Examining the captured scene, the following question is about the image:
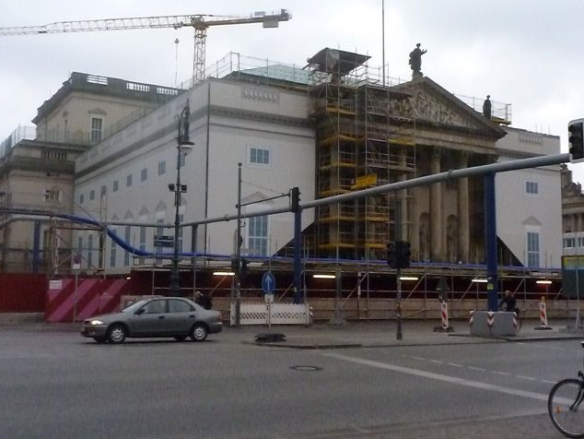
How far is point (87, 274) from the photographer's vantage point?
51.2 meters

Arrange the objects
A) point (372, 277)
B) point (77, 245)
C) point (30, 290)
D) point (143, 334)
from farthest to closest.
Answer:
point (77, 245) > point (372, 277) > point (30, 290) > point (143, 334)

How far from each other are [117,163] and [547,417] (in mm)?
55550

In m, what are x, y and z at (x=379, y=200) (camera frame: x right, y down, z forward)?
(5.97, -1.30, 52.95)

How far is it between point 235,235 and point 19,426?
3589 centimetres

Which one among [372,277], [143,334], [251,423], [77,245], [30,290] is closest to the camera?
[251,423]

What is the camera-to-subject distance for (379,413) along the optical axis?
435 inches

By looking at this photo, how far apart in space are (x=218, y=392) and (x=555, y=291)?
42.7m

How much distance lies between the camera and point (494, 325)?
27.3 meters

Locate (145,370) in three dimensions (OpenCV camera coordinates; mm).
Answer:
(-2946, 3018, 15461)

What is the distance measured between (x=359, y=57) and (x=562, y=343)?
3243 centimetres

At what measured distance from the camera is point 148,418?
33.6ft

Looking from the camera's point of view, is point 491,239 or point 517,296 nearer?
point 491,239

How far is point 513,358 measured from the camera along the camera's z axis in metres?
19.9

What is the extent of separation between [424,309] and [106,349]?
24.1 metres

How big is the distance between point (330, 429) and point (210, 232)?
38.4m

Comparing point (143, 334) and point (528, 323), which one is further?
point (528, 323)

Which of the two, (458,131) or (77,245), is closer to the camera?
(458,131)

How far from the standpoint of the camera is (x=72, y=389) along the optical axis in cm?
1264

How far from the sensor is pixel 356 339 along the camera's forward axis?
2532cm

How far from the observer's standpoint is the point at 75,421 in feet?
32.6

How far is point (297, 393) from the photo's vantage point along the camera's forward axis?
12.7 m

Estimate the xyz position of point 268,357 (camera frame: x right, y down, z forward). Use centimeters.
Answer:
(-57, 333, 1871)
